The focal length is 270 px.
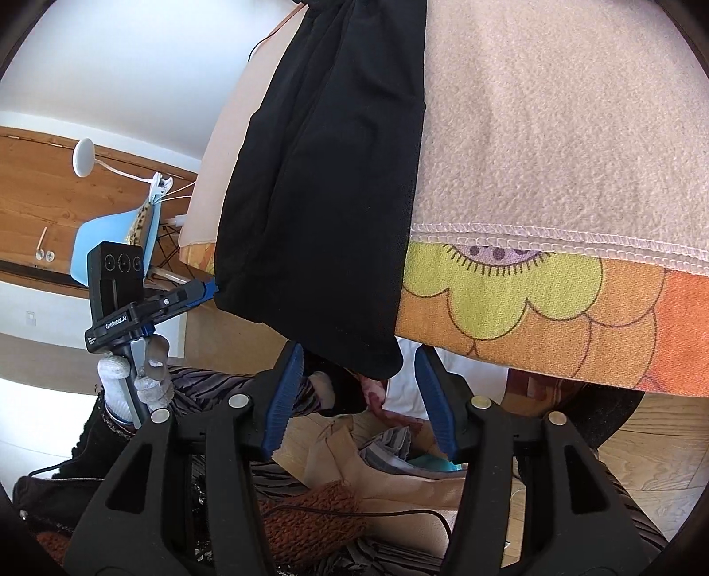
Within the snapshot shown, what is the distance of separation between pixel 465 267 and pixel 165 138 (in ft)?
5.792

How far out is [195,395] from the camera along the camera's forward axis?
14.96 inches

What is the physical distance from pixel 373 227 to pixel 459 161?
0.052 metres

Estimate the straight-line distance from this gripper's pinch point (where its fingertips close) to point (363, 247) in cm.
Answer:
5.3

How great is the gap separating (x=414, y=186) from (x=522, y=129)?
0.058 m

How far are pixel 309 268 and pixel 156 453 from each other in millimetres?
129

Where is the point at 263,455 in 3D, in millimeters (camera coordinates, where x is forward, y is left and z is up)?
(62, 26, -49)

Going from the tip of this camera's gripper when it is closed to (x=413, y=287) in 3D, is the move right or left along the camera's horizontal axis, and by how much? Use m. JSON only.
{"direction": "right", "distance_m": 0.023}

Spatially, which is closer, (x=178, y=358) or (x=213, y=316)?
(x=213, y=316)

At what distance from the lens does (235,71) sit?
0.657 m

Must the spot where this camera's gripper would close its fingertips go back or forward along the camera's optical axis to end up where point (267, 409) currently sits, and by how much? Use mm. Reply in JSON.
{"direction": "back", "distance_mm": 57}

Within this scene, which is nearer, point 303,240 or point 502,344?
point 502,344

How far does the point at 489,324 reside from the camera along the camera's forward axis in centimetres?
9.3

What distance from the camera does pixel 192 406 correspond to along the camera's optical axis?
370mm

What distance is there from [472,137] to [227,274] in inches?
8.60

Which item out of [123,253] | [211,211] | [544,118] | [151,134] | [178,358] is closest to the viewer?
[544,118]

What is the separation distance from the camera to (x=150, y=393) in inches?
8.57

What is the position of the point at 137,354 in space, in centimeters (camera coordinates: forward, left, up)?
(21.7, 23.6, -8.0)

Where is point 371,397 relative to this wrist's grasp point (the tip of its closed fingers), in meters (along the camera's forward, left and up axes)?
(0.412, -0.031, -0.210)

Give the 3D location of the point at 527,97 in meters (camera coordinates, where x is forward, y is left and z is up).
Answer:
(0.085, -0.078, 0.084)

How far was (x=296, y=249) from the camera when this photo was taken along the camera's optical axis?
0.168 meters

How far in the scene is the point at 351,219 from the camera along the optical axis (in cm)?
14.3

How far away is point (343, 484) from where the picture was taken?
28.8 centimetres

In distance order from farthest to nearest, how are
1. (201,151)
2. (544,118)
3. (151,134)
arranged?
1. (201,151)
2. (151,134)
3. (544,118)

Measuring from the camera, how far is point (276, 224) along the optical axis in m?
0.177

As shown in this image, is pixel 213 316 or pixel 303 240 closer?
pixel 303 240

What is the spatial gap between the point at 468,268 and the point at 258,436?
0.094 m
